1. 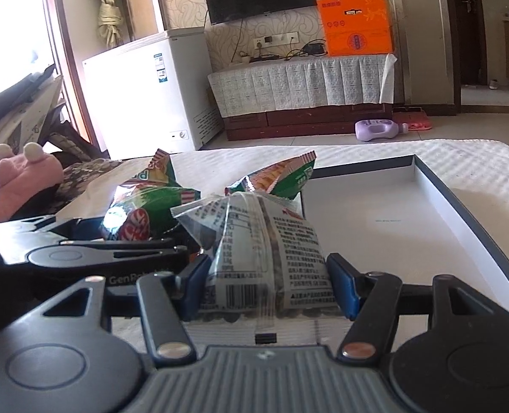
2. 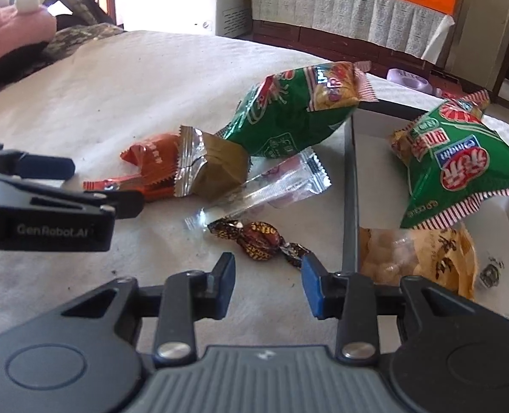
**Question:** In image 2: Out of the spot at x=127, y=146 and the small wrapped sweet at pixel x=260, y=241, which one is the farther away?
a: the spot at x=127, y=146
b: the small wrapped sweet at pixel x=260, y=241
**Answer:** a: the spot at x=127, y=146

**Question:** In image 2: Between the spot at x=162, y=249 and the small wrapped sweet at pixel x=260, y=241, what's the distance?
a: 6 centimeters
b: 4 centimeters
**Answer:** a: 6 centimeters

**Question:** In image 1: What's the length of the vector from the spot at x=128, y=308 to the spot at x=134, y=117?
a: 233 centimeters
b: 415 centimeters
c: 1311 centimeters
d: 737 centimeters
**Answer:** a: 233 centimeters

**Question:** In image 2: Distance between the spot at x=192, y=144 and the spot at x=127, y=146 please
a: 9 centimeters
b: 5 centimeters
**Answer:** a: 9 centimeters

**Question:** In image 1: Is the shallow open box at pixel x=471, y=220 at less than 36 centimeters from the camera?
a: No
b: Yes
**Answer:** b: Yes

